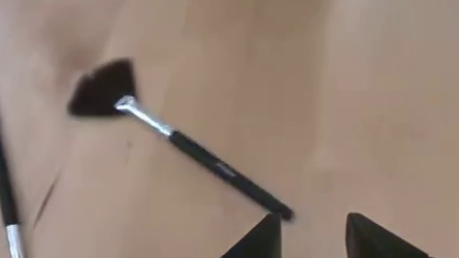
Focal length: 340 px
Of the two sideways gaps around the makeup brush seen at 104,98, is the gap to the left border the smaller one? yes
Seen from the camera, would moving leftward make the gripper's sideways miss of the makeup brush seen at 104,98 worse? no
